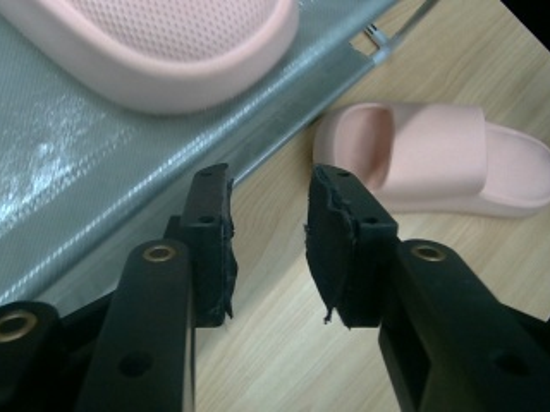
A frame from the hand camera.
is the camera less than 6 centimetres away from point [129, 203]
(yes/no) no
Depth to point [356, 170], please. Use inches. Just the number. 13.5
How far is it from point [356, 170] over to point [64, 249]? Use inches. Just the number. 10.5
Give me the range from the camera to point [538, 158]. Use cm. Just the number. 39.0
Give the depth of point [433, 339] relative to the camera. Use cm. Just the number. 6.1
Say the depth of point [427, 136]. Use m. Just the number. 0.316
